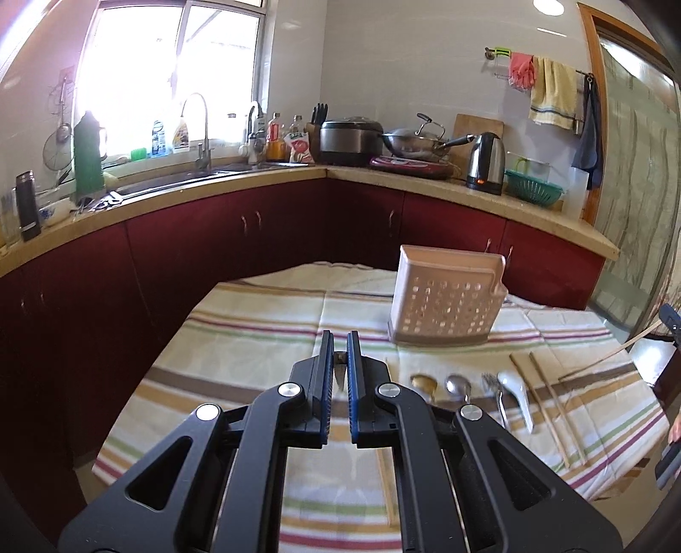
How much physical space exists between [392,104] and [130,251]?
4.826ft

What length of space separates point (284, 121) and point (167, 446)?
1481mm

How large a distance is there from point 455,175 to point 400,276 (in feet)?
3.27

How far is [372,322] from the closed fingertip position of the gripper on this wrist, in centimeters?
33.3

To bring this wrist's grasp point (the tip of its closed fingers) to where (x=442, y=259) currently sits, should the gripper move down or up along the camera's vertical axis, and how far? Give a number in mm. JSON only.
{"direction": "up", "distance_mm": 59}

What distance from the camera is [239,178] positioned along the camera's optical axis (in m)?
0.72

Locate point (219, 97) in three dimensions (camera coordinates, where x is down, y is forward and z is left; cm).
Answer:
(-99.1, 110.7, 67.8)

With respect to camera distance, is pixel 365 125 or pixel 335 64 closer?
pixel 365 125

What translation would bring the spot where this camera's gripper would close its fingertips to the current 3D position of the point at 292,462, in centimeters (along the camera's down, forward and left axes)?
(16.7, 9.5, 5.1)

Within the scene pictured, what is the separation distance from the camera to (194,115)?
3.197 feet

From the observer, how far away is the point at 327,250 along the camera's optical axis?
119.5 cm

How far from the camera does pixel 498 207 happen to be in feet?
2.20

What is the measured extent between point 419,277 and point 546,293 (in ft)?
2.17

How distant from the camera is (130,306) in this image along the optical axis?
544 millimetres

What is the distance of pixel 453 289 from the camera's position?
348 millimetres

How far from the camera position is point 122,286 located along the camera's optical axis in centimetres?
51.3

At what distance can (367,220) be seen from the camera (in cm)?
100.8

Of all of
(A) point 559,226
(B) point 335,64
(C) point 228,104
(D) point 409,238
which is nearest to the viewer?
(A) point 559,226

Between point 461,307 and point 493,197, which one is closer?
point 461,307

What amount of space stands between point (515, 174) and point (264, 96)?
1.40 m

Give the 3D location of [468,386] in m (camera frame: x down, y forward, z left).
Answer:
(0.159, 0.316, -0.182)

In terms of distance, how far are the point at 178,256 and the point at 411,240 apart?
76.7cm

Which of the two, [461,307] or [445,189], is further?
[445,189]

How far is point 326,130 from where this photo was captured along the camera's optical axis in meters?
1.09

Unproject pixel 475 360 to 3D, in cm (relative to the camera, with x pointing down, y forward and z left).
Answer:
(14.0, 37.3, -22.1)

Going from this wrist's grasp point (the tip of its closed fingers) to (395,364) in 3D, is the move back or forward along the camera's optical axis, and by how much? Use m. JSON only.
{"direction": "forward", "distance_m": 0.236}

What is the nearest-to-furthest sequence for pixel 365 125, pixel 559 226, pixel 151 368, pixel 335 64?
pixel 151 368 → pixel 559 226 → pixel 365 125 → pixel 335 64
